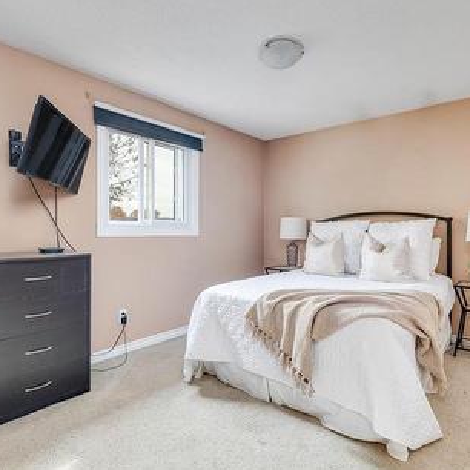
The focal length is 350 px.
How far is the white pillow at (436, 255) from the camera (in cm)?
323.4
